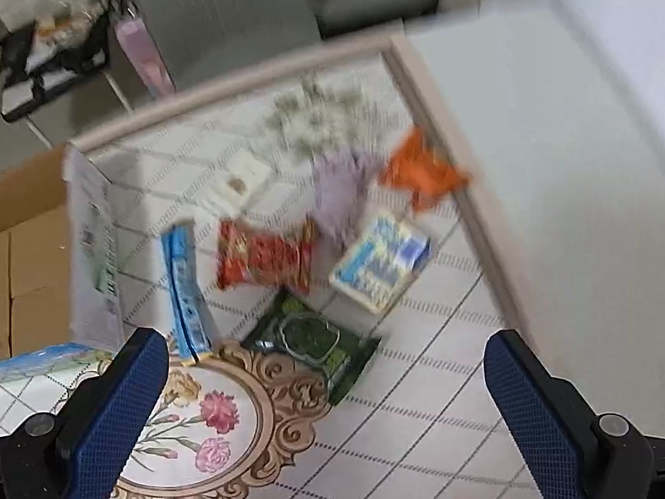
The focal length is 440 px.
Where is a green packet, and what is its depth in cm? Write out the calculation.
Pixel: (290, 326)
Edge pixels: (265, 312), (359, 374)
Size in pixels = √((359 - 265)² + (374 - 312)²) = 113 px
Physical size ≈ 12.5 cm
Distance = focal length · physical size / size in pixels = 440 · 12.5 / 113 = 48.7 cm
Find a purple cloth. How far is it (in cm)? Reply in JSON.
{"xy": [345, 173], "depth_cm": 53.3}
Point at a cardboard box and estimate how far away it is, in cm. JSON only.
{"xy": [15, 265], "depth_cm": 54.0}
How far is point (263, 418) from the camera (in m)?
0.44
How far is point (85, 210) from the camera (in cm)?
48.1
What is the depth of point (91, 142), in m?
0.61
